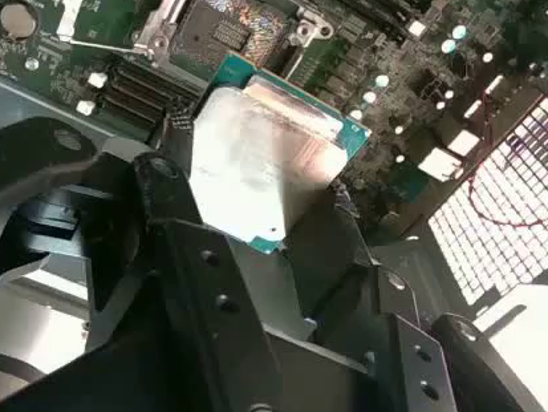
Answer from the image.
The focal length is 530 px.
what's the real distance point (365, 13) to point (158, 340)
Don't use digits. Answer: twenty-seven centimetres
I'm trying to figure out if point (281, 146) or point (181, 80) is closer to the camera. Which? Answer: point (281, 146)
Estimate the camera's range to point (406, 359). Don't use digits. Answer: nine centimetres
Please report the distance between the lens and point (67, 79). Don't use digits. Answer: thirty-one centimetres
